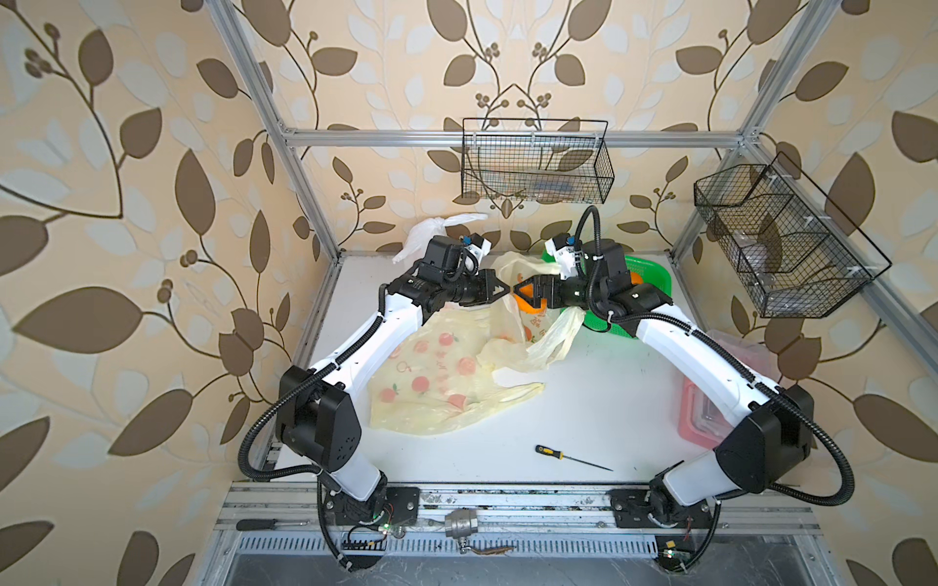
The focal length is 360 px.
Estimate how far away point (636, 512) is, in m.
0.743
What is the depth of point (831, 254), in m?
0.675
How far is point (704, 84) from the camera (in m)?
0.846
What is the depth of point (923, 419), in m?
0.564
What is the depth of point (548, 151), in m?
0.955
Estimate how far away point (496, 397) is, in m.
0.896
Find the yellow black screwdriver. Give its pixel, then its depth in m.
(540, 449), 0.820 m
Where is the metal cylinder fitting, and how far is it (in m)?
(461, 523), 0.700 m
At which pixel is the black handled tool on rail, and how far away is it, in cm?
(269, 523), 72.5 cm
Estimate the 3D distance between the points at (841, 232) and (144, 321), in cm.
124.3
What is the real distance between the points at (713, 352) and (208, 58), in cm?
104.6
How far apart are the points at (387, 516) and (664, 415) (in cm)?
67.7
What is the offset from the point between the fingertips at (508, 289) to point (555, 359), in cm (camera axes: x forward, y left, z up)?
-6.8, -9.1, -14.0
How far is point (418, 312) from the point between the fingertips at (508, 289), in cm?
27.1
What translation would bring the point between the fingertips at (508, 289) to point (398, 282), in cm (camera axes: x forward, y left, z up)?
-19.1, 19.6, 1.2
